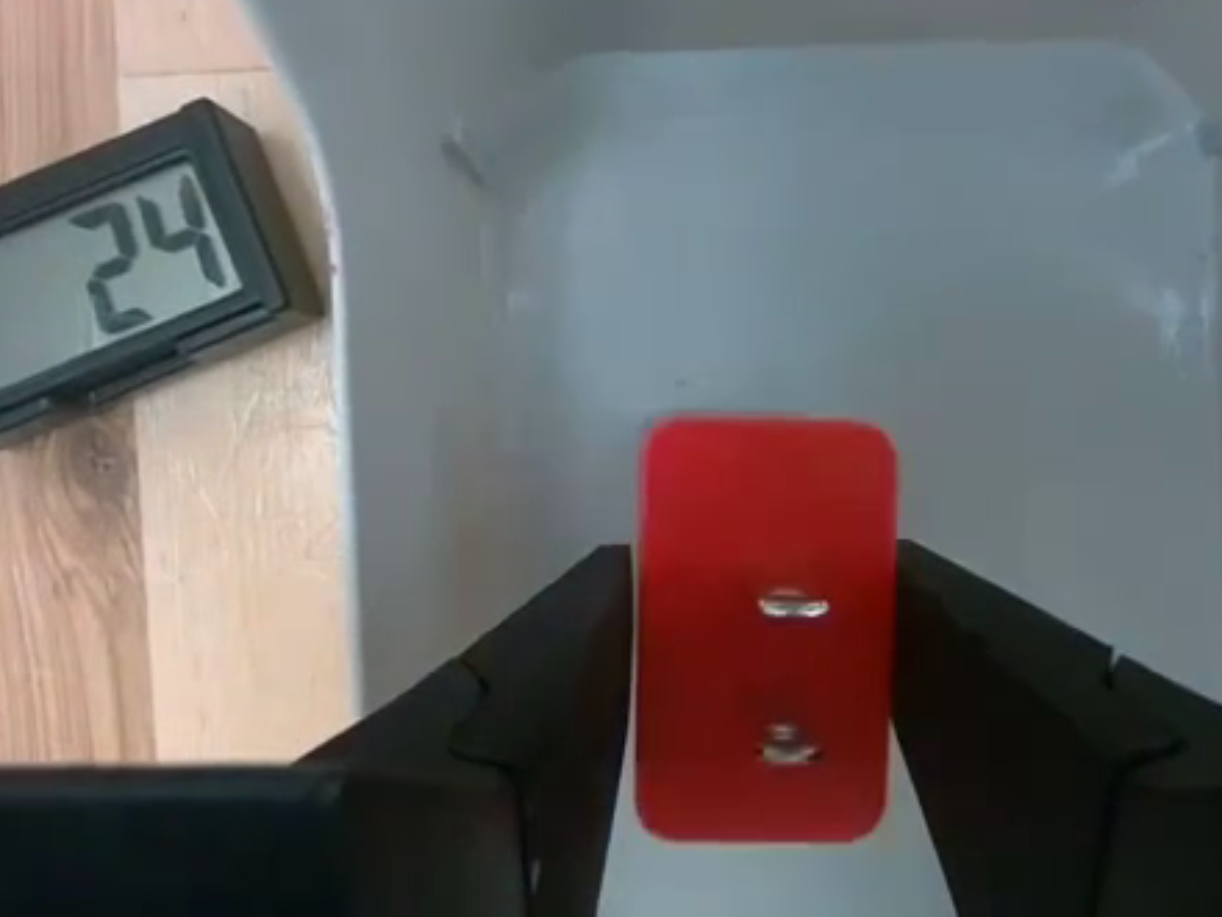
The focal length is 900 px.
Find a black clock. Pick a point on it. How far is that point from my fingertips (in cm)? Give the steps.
Where the fingertips would meet: pixel (763, 583), depth ~ 11.0 cm
Black clock: pixel (104, 273), depth ~ 14.2 cm
Ahead = object depth - fingertip depth = 14.2 - 11.0 = 3.2 cm
Right of the fingertips ~ -10.2 cm
Down from the fingertips ~ -4.3 cm
Total distance = sqrt(ahead**2 + right**2 + down**2) = sqrt(3.2**2 + (-10.2)**2 + (-4.3)**2) = 11.5 cm
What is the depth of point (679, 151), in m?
0.153
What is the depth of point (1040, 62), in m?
0.155
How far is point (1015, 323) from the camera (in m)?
0.155
